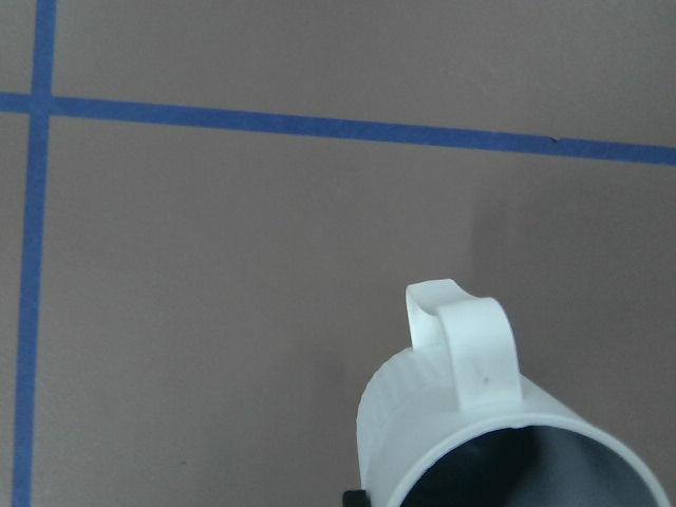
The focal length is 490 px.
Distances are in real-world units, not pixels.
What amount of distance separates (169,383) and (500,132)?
8.42 inches

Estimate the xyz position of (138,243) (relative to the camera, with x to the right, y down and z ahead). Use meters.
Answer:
(-0.101, -0.007, 0.248)

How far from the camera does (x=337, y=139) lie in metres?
0.249

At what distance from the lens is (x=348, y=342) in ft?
0.841

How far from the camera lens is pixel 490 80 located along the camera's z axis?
0.251 metres

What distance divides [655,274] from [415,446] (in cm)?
18.8

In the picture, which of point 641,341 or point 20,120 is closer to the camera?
point 20,120

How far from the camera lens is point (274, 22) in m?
0.244

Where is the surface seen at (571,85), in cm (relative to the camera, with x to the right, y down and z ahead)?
(12.1, -8.9, 25.3)

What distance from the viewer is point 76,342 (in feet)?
0.819

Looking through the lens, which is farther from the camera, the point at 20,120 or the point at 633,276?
the point at 633,276

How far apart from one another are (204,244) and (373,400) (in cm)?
11.6

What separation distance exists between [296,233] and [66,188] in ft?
0.382

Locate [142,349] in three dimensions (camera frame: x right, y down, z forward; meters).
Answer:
(-0.100, 0.047, 0.251)

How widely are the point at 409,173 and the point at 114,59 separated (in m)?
0.157

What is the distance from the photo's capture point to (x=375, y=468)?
16.7 cm

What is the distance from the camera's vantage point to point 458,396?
157 millimetres

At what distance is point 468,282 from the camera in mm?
257

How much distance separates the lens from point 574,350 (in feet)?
0.861

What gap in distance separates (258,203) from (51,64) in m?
0.121
